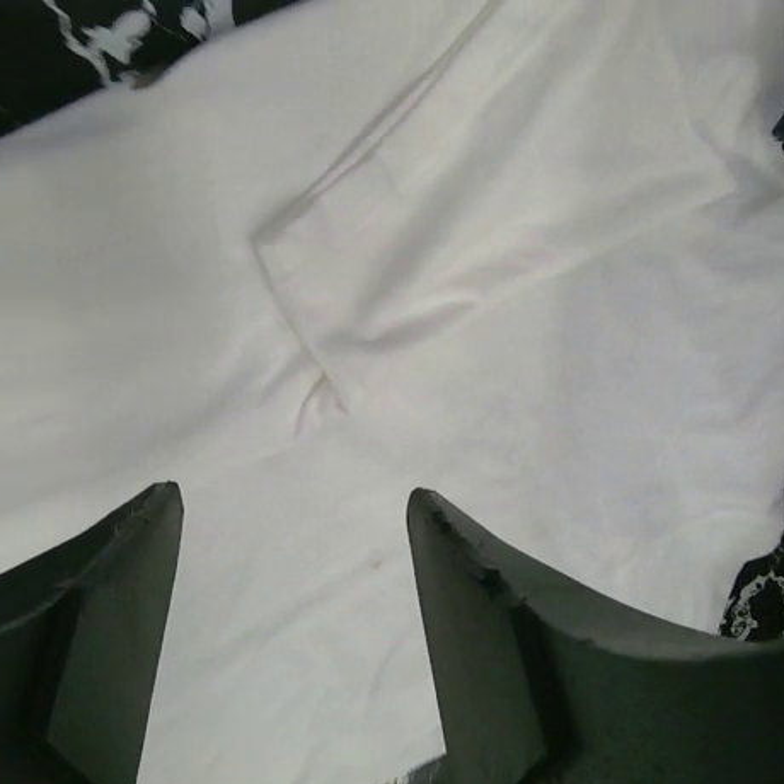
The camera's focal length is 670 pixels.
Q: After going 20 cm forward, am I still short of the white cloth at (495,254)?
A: No
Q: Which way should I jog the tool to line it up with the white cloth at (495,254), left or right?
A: Right
